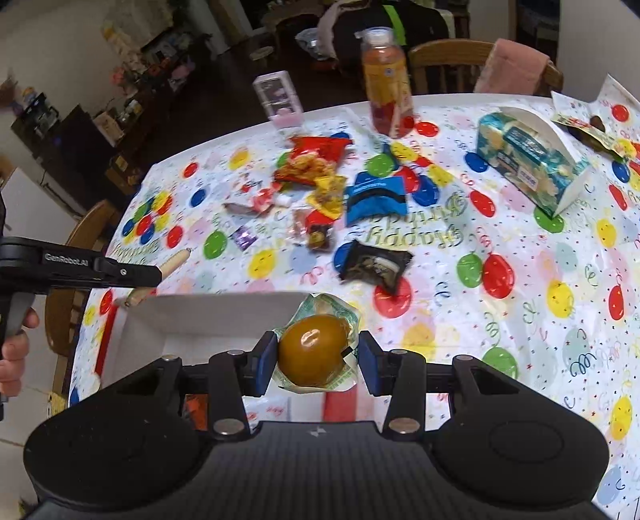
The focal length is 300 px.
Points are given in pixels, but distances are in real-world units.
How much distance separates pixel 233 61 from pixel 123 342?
13.070 ft

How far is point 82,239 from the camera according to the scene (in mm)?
634

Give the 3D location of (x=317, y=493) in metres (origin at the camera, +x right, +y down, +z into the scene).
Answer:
(0.000, 0.037, 0.039)

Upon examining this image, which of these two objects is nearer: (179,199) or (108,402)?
(108,402)

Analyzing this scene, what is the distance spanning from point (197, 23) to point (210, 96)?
200.5cm

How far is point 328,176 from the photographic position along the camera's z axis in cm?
41.9

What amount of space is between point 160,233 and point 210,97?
2781mm

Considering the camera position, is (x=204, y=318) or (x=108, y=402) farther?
(x=204, y=318)

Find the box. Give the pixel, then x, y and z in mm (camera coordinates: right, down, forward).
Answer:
(200, 320), at (-133, 61, 323)

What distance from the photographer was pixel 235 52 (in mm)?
3335

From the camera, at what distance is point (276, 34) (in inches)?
99.38

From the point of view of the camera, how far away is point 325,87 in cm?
198.3

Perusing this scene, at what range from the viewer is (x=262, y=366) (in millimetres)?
100

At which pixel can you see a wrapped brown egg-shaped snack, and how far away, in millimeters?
(312,356), 132 millimeters

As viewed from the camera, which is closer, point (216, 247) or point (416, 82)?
point (216, 247)

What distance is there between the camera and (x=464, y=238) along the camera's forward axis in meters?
0.33

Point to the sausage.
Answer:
(176, 260)

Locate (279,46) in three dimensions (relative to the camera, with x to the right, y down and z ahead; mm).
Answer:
(-418, -2447, 2655)

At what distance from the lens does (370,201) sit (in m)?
0.37

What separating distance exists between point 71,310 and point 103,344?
47.0cm
